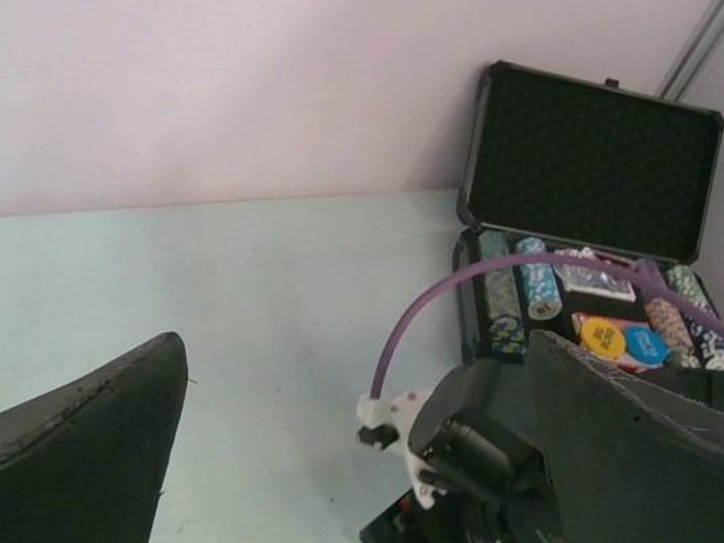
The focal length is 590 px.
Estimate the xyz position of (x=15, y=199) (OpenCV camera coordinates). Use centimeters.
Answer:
(-39.2, -8.1, 65.7)

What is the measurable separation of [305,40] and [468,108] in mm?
255

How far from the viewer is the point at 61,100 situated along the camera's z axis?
59.8cm

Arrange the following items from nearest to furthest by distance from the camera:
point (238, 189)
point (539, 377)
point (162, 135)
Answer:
point (539, 377) < point (162, 135) < point (238, 189)

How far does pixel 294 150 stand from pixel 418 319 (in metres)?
0.265

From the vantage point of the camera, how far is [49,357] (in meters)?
0.550

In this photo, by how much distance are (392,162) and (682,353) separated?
1.413 feet

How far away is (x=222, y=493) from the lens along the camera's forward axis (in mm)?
496

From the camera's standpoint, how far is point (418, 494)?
14.68 inches

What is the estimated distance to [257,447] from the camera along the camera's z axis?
53.3 cm

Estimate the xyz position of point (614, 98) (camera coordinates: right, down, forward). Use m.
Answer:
(0.323, -0.221, 0.749)

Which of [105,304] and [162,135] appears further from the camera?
[162,135]

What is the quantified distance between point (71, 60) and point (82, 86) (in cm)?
2.9

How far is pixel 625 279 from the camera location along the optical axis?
0.717 metres

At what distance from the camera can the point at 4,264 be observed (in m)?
0.610

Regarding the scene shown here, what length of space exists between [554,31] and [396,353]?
461 millimetres

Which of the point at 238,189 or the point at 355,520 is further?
the point at 238,189

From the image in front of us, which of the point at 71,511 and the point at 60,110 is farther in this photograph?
the point at 60,110

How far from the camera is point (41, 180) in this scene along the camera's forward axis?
2.137 feet

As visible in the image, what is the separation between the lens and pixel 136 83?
2.009ft

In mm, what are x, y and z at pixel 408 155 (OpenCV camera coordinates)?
(65, -160, 813)

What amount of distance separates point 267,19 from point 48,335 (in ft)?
1.277

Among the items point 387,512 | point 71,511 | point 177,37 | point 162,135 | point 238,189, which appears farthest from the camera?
point 238,189
